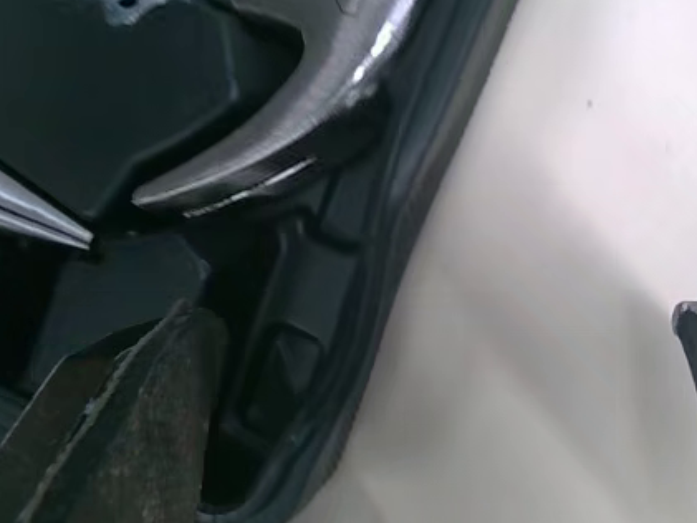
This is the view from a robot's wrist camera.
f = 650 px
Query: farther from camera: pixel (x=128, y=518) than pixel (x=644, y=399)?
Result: nope
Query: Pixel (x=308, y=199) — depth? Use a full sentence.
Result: The estimated depth of pixel (x=308, y=199) from the camera is 0.113 m.
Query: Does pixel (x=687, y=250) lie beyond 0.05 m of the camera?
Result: yep
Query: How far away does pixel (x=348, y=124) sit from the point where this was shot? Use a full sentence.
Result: Relative to the camera, pixel (x=348, y=124) sits at a depth of 0.106 m.
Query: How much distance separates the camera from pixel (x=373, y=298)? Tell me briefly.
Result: The camera sees pixel (x=373, y=298) at a depth of 0.110 m.
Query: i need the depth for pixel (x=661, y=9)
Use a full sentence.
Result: The distance from the camera to pixel (x=661, y=9) comes out to 0.110 m.
